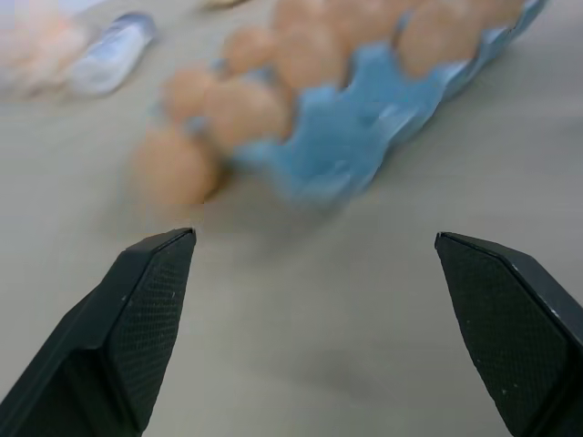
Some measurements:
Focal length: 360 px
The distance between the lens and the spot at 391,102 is 17.3 centimetres.
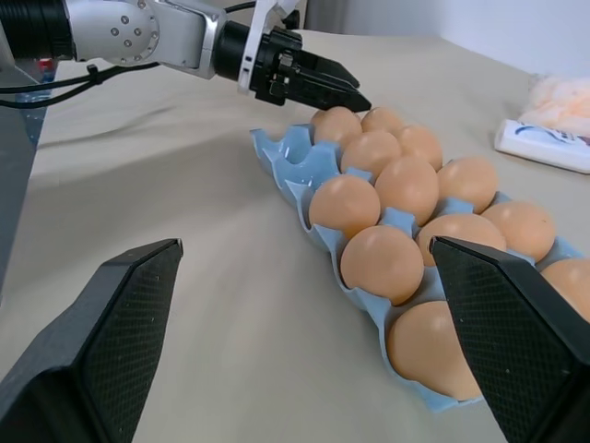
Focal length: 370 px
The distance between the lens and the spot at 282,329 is 19.6 centimetres.
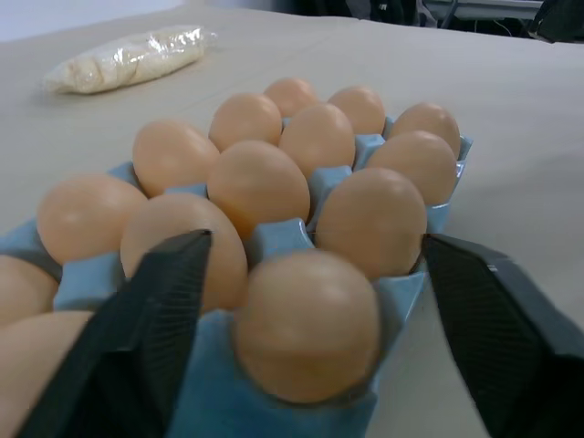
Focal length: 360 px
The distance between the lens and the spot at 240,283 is 11.3 centimetres.
